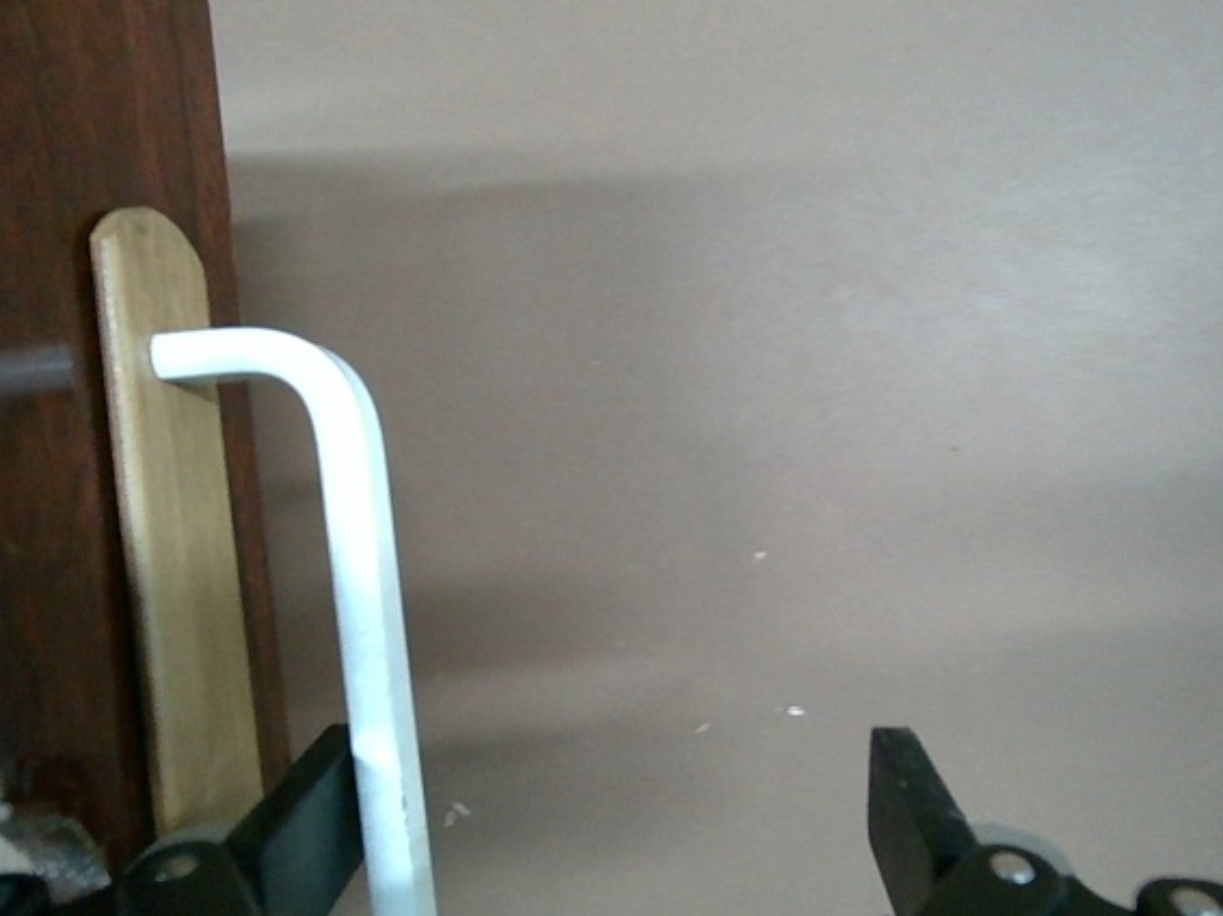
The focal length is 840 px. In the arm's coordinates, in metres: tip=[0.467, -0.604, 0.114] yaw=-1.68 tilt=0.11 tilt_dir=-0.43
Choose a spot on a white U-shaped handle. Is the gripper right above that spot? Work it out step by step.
White U-shaped handle: at (370, 577)
Spot straight below the gripper: (635, 643)
Error right in the picture ≈ -0.039 m
Error up in the picture ≈ 0.043 m
Picture right, in the arm's axes = (cos(yaw), sin(yaw)) = (cos(-1.68), sin(-1.68)) = (-0.109, -0.994)
Picture up, in the arm's axes = (-sin(yaw), cos(yaw)) = (0.994, -0.109)
Move = error right × picture right + error up × picture up = -0.039 × (-0.109, -0.994) + 0.043 × (0.994, -0.109) = (0.047, 0.034) m
Goal = tip + move = (0.467, -0.604) + (0.047, 0.034) = (0.514, -0.570) m
Length of the move = √(0.047² + 0.034²) = 0.058 m
Lined up (within 0.02 m)? 0.058 ≥ 0.02, so no
